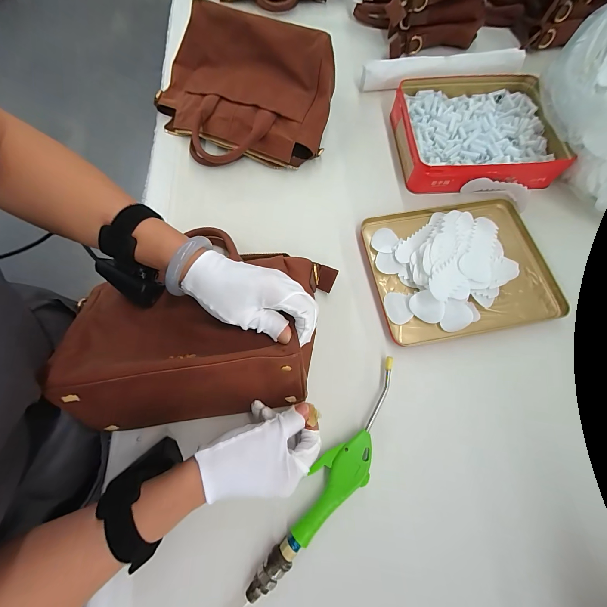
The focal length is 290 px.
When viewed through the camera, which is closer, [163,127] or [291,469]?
[291,469]

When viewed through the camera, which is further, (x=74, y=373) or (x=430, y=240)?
(x=430, y=240)

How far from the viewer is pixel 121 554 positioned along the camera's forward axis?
0.763ft

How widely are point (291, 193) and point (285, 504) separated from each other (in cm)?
43.3

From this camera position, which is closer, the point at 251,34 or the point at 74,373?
the point at 74,373

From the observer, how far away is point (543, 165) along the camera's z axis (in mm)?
427

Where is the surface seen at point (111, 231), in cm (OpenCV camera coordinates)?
(-18.3, -6.9, 27.3)

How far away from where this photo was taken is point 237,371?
27.7cm

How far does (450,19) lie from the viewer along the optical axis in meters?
0.55

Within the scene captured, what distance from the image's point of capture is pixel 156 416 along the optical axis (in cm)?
32.3

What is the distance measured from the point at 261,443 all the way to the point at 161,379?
11.0 centimetres

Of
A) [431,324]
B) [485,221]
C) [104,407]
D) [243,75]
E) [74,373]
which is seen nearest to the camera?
[74,373]

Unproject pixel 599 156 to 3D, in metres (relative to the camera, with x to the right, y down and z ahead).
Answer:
(0.411, -0.204, 0.398)

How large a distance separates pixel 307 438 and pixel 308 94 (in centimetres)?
50.8

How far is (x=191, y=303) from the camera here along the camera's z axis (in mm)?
322

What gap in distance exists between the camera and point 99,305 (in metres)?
0.33

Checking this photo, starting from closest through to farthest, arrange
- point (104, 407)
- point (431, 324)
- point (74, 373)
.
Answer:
point (74, 373) < point (104, 407) < point (431, 324)

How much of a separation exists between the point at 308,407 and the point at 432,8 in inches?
28.51

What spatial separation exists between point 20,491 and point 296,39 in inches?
25.68

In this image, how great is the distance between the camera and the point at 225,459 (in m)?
0.26

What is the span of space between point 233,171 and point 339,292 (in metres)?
0.29

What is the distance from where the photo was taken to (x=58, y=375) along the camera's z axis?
248mm

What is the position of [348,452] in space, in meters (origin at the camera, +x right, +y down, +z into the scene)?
(0.051, 0.167, 0.321)
